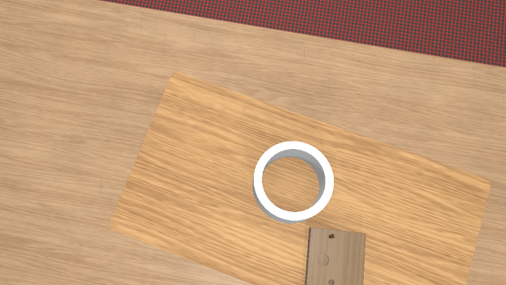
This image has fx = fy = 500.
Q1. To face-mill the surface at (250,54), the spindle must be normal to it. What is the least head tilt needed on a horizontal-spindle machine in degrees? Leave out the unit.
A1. 90

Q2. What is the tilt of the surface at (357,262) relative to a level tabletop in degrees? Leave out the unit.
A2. 0

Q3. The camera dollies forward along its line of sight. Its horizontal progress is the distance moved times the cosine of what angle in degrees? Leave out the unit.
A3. 77

